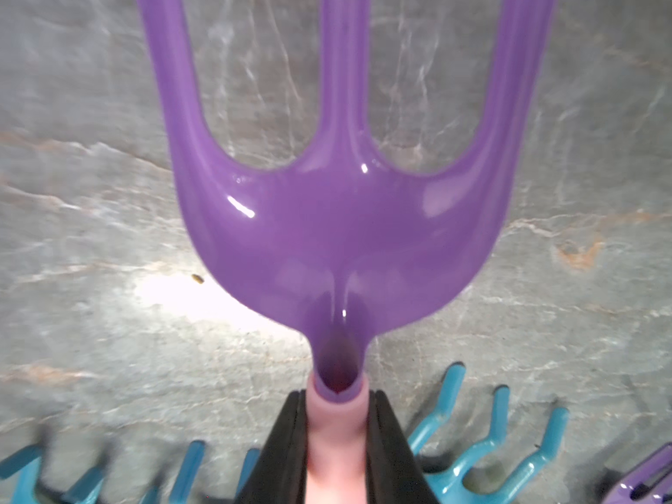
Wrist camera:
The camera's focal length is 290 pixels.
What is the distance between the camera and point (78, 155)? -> Estimated at 97 mm.
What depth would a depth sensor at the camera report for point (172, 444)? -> The depth is 157 mm.
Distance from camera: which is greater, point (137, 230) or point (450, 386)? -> Point (450, 386), I'd say.
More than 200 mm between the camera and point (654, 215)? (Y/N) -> N
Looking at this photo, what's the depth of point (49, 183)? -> That's 100 mm.
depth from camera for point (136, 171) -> 100 mm or so.
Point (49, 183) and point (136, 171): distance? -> Roughly 32 mm in a straight line.
